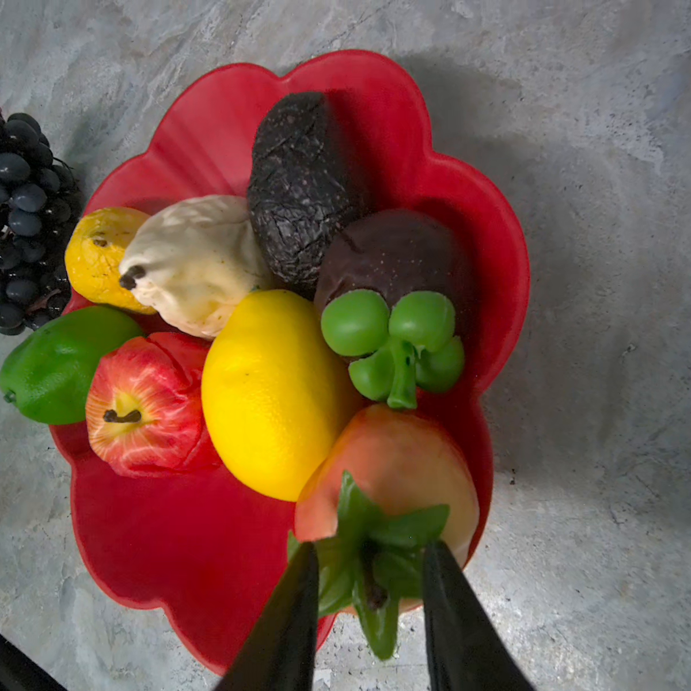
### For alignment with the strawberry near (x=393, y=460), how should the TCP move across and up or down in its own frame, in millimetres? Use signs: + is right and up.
(8, 14)

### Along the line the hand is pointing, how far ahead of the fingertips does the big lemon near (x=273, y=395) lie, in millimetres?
63

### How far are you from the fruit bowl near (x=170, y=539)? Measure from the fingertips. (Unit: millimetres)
146

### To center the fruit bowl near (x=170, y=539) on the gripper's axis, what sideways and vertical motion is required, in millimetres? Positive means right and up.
(-98, -83)

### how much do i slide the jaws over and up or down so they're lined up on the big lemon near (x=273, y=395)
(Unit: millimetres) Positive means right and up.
(-36, 3)

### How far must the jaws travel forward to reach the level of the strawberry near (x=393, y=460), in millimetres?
19

